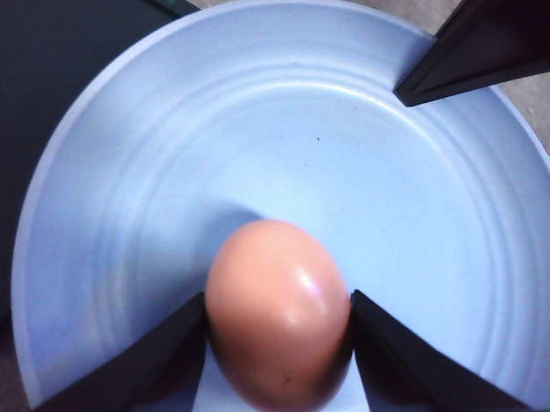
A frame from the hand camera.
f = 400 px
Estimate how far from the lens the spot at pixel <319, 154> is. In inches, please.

From where the picture was taken, the spot at pixel <319, 154> is about 6.9 in away.

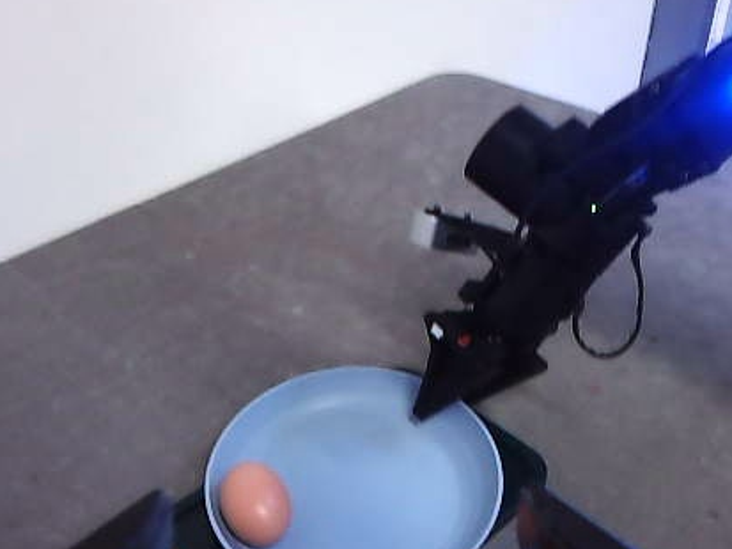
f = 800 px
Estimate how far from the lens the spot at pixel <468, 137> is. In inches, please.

From where the picture was taken, the spot at pixel <468, 137> is about 41.0 in away.

